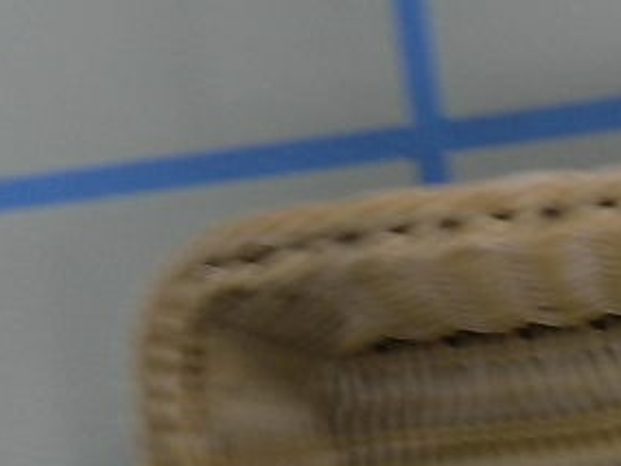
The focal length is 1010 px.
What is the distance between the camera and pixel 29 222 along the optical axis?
329mm

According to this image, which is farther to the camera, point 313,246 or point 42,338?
point 42,338

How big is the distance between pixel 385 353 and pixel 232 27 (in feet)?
0.365

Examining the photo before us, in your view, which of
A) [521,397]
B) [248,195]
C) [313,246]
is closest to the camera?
[313,246]

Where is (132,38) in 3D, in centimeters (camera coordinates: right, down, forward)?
(-5.4, -6.0, 32.7)

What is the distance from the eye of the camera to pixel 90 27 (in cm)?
32.9

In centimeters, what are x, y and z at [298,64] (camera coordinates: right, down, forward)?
(-0.3, -5.2, 31.7)

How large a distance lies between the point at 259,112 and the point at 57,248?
0.075 meters

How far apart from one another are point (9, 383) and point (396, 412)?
12.1 centimetres

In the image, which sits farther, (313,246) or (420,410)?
(420,410)

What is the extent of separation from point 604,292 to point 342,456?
9.1cm

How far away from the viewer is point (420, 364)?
29.5 centimetres

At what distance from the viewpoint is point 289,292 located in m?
0.256

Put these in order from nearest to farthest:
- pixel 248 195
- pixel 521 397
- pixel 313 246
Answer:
pixel 313 246 → pixel 521 397 → pixel 248 195

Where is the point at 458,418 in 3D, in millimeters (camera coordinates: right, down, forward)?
(43, 54, 291)

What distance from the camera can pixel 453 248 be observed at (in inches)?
9.29

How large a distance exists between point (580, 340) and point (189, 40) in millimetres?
151

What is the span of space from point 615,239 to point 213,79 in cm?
14.2

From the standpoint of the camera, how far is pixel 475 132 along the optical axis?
30.7 centimetres

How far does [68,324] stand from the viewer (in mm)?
324

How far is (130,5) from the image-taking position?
327 millimetres

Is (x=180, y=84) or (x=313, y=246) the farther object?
(x=180, y=84)

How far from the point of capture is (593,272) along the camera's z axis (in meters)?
0.253
